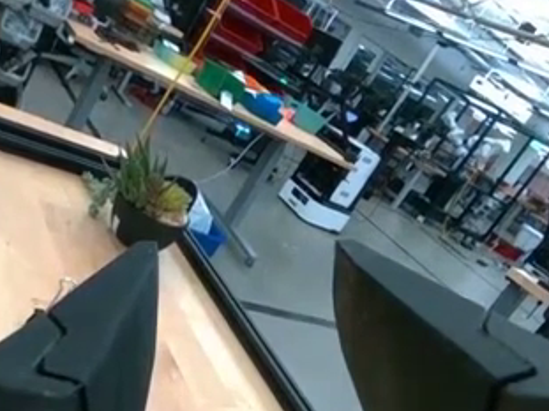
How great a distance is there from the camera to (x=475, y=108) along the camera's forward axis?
542.7 cm

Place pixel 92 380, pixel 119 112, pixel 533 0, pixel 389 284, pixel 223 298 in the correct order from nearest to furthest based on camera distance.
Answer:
pixel 92 380, pixel 389 284, pixel 223 298, pixel 119 112, pixel 533 0

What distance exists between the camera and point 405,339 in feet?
0.267

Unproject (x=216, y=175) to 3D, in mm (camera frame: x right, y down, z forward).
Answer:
(-433, -219, 4101)

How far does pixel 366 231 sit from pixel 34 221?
4.515m

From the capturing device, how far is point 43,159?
2.501 feet

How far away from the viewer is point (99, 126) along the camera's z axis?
12.051 ft

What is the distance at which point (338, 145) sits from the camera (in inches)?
152.20

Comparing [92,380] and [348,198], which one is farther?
[348,198]

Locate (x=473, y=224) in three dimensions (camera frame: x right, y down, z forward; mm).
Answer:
(1774, 163, 5531)

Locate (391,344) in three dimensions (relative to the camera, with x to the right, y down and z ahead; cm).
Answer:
(1.6, 2.0, 8.6)

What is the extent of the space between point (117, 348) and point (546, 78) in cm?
580.8

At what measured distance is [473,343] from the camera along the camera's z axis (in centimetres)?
7.1

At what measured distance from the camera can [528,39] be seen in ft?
17.032

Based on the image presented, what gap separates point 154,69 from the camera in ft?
8.266

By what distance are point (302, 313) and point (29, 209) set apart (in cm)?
255.3

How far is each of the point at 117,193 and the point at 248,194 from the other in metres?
2.773

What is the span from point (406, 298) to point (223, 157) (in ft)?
15.020

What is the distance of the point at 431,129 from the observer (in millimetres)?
5471

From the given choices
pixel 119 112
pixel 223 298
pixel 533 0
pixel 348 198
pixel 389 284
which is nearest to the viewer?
pixel 389 284

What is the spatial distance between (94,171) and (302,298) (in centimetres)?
254.6

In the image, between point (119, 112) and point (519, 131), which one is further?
point (519, 131)

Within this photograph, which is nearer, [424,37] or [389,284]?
[389,284]
